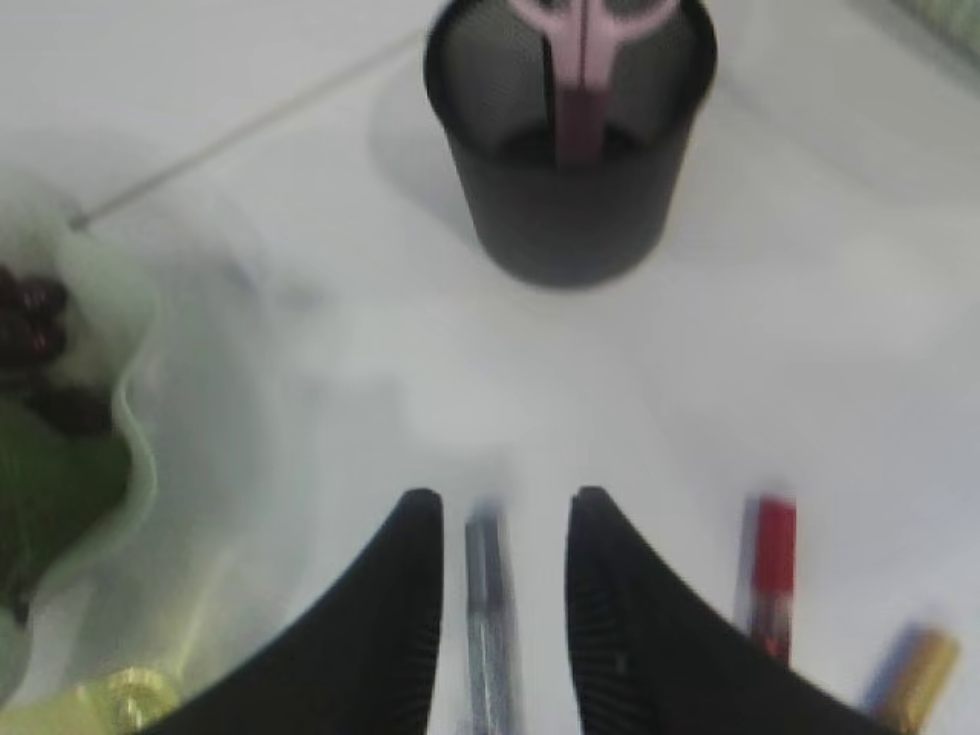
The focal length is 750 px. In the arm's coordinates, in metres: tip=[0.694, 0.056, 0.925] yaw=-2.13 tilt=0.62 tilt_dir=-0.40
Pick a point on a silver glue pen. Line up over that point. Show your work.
Silver glue pen: at (486, 613)
Going straight down, the gripper lands at: (549, 545)
Offset right in the image ≈ -0.022 m
Offset up in the image ≈ -0.023 m
Image right, in the arm's axes = (cos(yaw), sin(yaw)) = (cos(-2.13), sin(-2.13)) = (-0.531, -0.848)
Image up, in the arm's axes = (-sin(yaw), cos(yaw)) = (0.848, -0.531)
Move = offset right × image right + offset up × image up = -0.022 × (-0.531, -0.848) + (-0.023) × (0.848, -0.531) = (-0.008, 0.031) m
New position = tip + move = (0.694, 0.056) + (-0.008, 0.031) = (0.686, 0.087) m
Distance to move = √((-0.008)² + 0.031²) = 0.032 m
Lined up already (within 0.02 m)? 0.032 ≥ 0.02, so no
